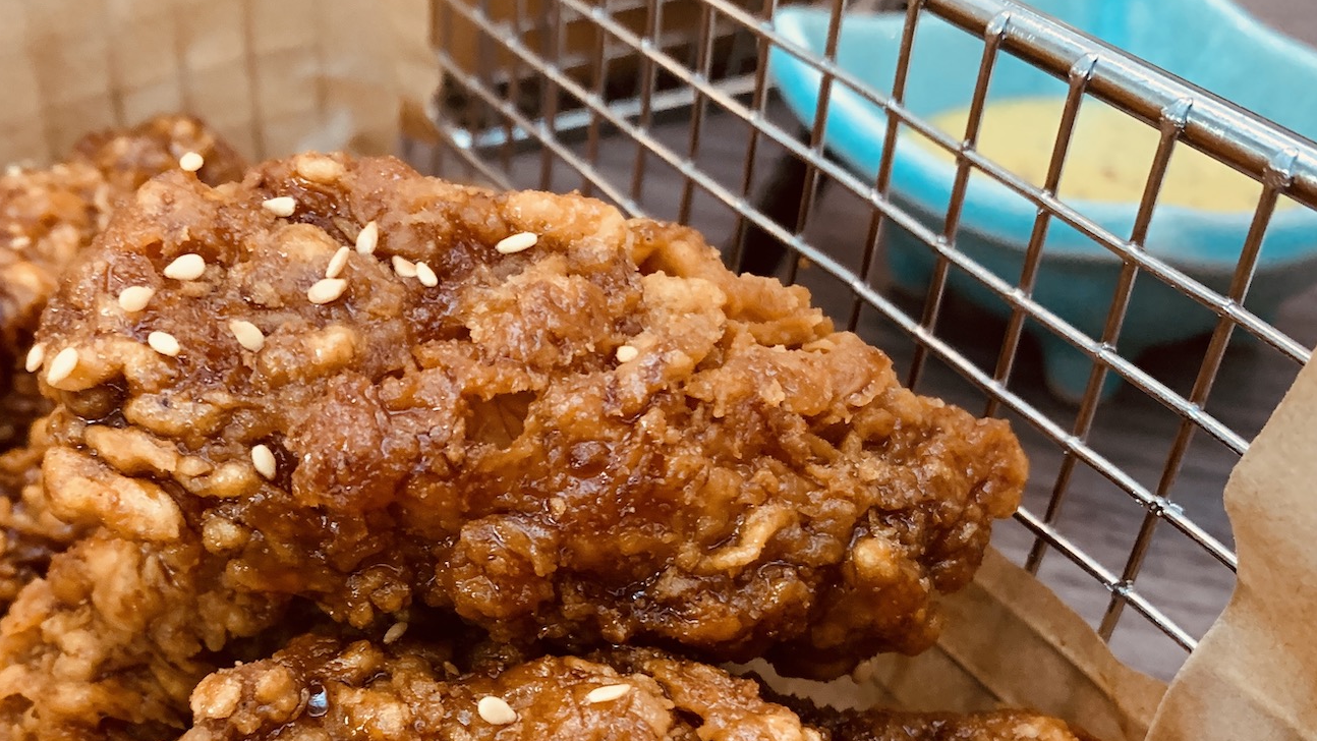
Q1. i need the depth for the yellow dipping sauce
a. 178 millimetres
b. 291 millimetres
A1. b

